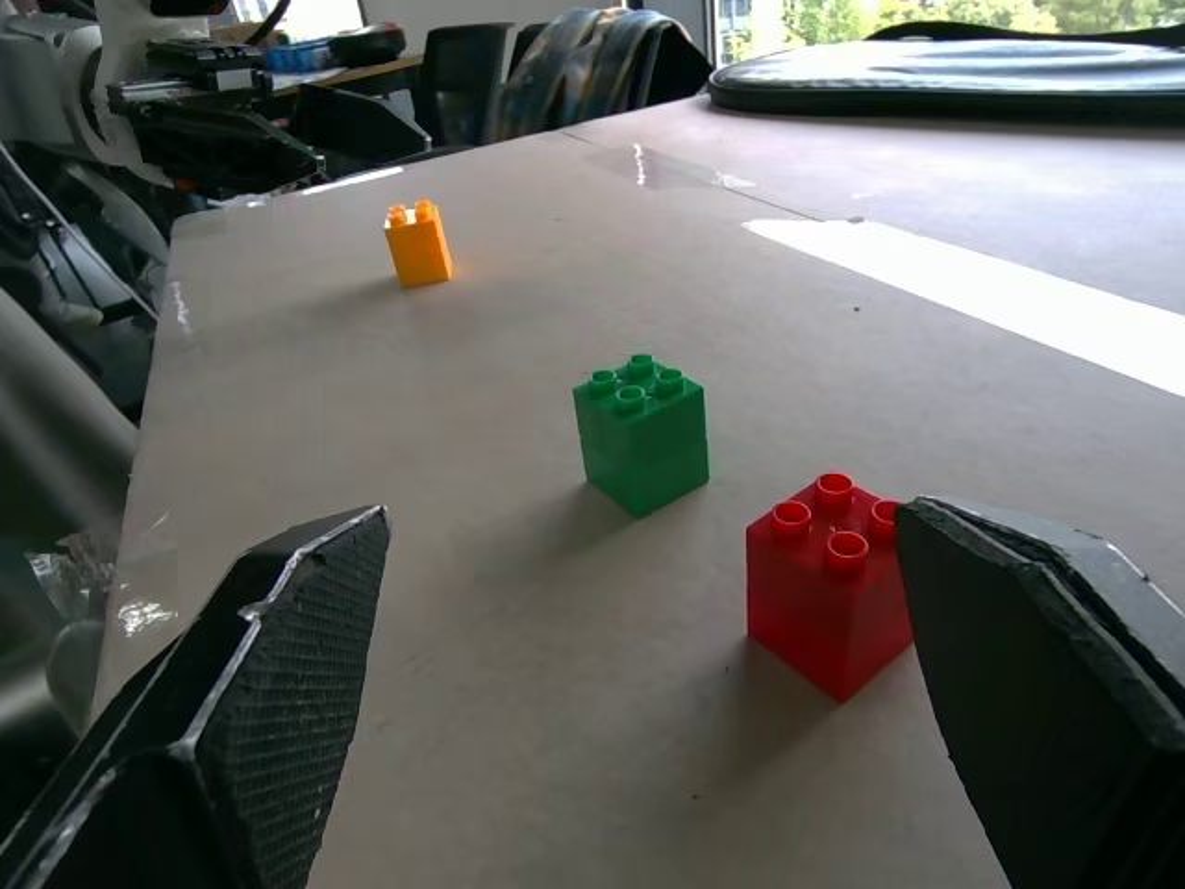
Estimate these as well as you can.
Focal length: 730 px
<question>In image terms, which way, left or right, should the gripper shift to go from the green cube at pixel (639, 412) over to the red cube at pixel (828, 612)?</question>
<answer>Right</answer>
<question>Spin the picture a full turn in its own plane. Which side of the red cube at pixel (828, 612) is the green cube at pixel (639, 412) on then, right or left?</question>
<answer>Left</answer>
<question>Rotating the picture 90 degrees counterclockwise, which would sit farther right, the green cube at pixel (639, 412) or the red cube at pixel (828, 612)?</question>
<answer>The red cube</answer>
